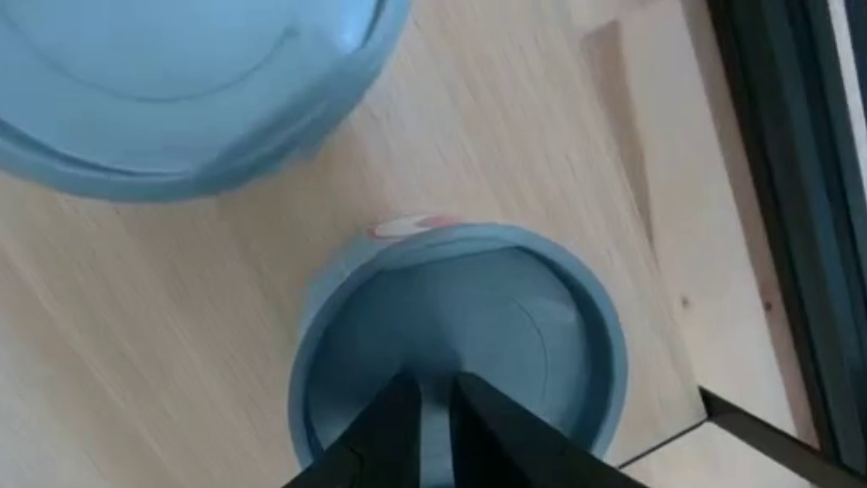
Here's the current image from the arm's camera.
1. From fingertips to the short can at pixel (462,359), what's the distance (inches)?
0.4 inches from the fingertips.
